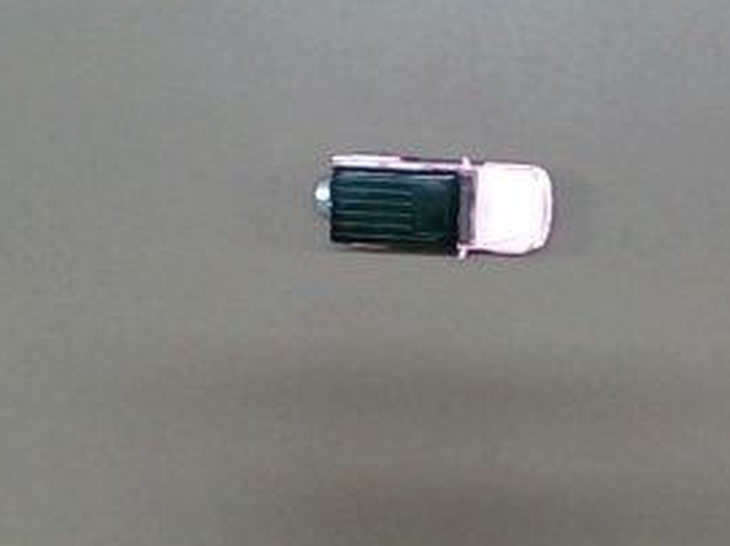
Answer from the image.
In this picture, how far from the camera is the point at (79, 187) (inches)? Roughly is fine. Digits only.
26
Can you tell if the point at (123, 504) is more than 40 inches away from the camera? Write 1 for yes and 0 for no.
0
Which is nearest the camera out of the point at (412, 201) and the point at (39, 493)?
point at (412, 201)
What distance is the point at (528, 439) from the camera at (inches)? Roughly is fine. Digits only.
25
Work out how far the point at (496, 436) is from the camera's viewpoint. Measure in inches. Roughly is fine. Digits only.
25
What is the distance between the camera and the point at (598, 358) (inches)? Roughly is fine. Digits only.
24
